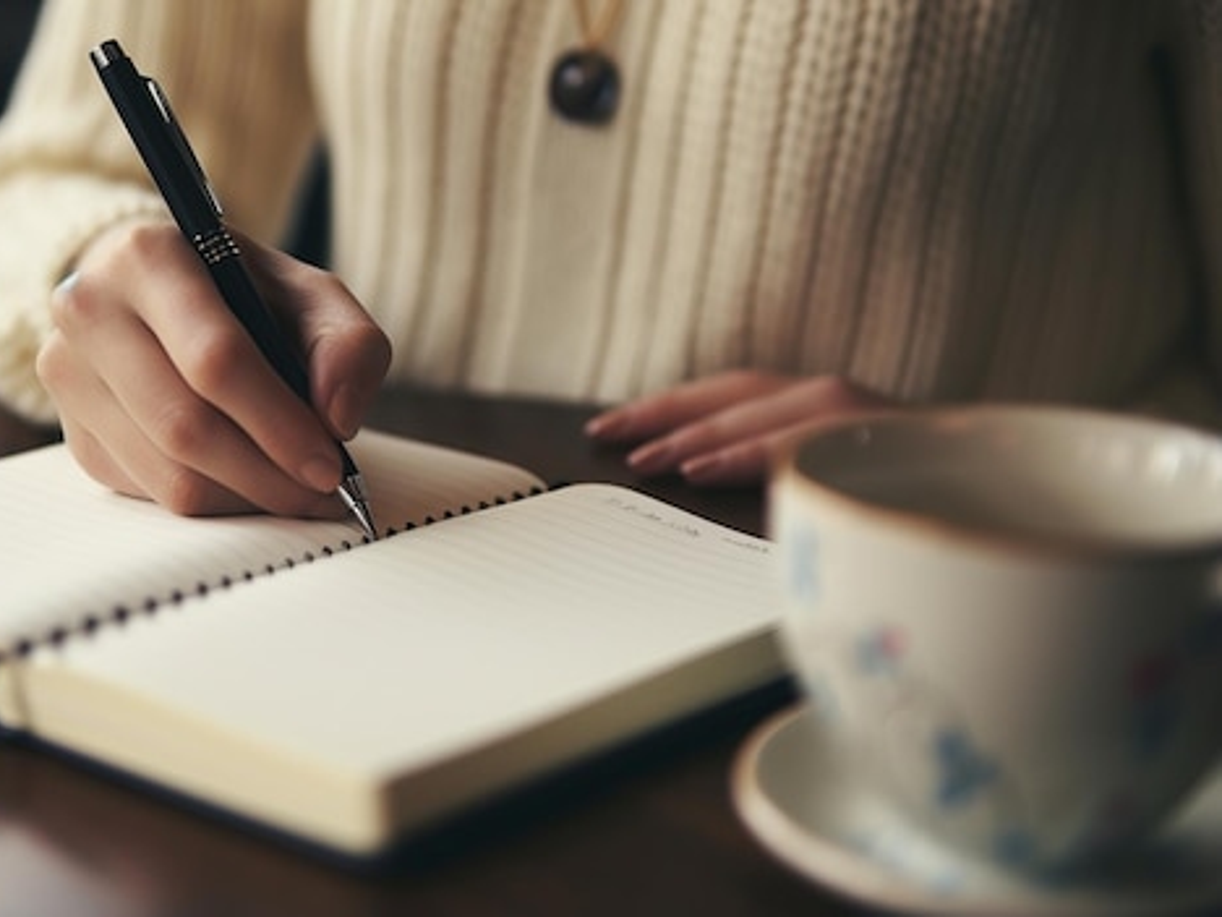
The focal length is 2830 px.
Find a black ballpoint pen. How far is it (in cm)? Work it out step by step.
Pixel: (212, 236)
Opposite edges: (103, 43), (374, 539)
Apparent size = √((374 - 103)² + (539 - 43)²) = 565 px
Physical size ≈ 13.8 cm
Distance from the camera = focal length · physical size / apparent size = 2830 · 13.8 / 565 = 69.1 cm
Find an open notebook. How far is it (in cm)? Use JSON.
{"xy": [267, 630], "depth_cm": 57.9}
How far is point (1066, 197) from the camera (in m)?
0.902
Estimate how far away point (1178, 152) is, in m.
0.912
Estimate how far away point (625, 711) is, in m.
0.561
